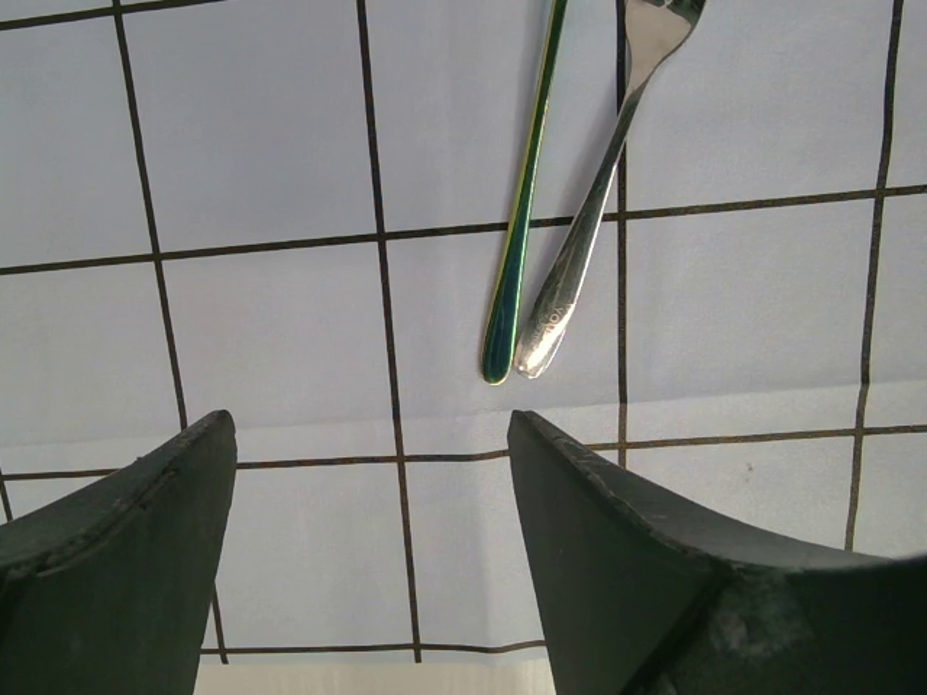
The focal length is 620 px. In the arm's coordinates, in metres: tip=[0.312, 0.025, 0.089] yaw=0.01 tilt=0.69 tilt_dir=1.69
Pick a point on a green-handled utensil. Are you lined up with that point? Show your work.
Green-handled utensil: pixel (504, 304)
Spot straight below the gripper: (394, 355)
Error right in the image ~ 0.039 m
Error up in the image ~ 0.020 m
Image right, in the arm's axes = (cos(yaw), sin(yaw)) = (cos(0.01), sin(0.01)) = (1.000, 0.010)
Image up, in the arm's axes = (-sin(yaw), cos(yaw)) = (-0.010, 1.000)
Move = error right * image right + error up * image up = 0.039 * (1.000, 0.010) + 0.020 * (-0.010, 1.000) = (0.039, 0.020) m
Goal = tip + move = (0.312, 0.025) + (0.039, 0.020) = (0.351, 0.045) m
Distance to move = sqrt(0.039**2 + 0.020**2) = 0.044 m
Lined up (within 0.02 m)? 0.044 >= 0.02, so no
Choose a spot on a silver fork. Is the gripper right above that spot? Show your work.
Silver fork: pixel (667, 28)
Spot straight below the gripper: (394, 355)
Error right in the image ~ 0.088 m
Error up in the image ~ 0.108 m
Image right, in the arm's axes = (cos(yaw), sin(yaw)) = (cos(0.01), sin(0.01)) = (1.000, 0.010)
Image up, in the arm's axes = (-sin(yaw), cos(yaw)) = (-0.010, 1.000)
Move = error right * image right + error up * image up = 0.088 * (1.000, 0.010) + 0.108 * (-0.010, 1.000) = (0.087, 0.109) m
Goal = tip + move = (0.312, 0.025) + (0.087, 0.109) = (0.399, 0.134) m
Distance to move = sqrt(0.087**2 + 0.109**2) = 0.139 m
Lined up (within 0.02 m)? 0.139 >= 0.02, so no
